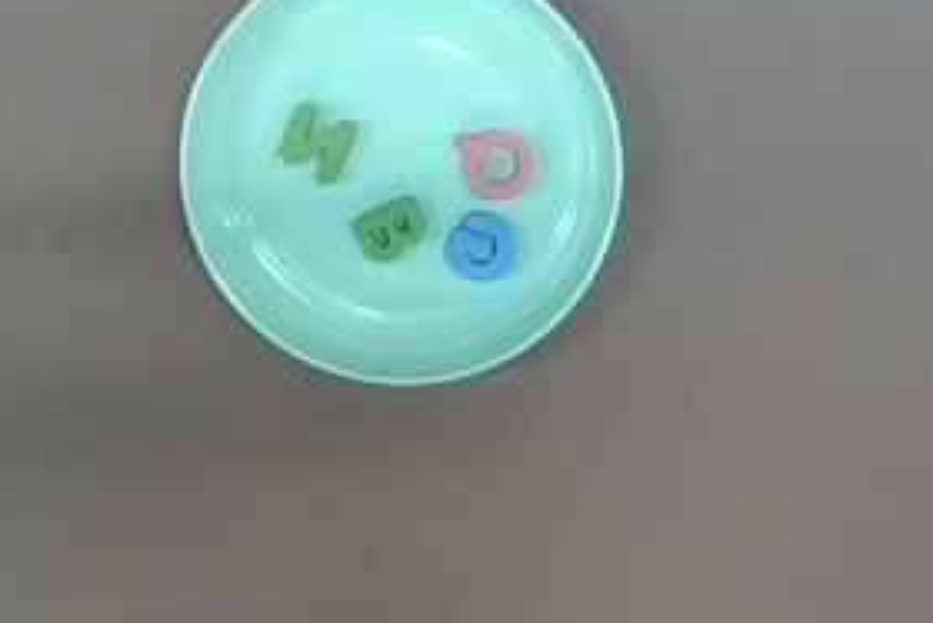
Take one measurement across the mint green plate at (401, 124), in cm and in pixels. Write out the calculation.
Actual size ≈ 19.7 cm
Opposite edges: (181, 166), (621, 166)
Size in the image = 621 − 181 = 440 px
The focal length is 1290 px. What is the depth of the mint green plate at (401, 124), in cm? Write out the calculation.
Depth = focal length × actual size / size in the image = 1290 × 19.7 / 440 = 57.8 cm
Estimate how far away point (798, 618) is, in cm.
64.2
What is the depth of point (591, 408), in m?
0.623
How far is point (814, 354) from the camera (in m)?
0.616
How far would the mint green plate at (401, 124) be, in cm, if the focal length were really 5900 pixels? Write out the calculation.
Depth = focal length × actual size / size in the image = 5900 × 19.7 / 440 = 264.2 cm
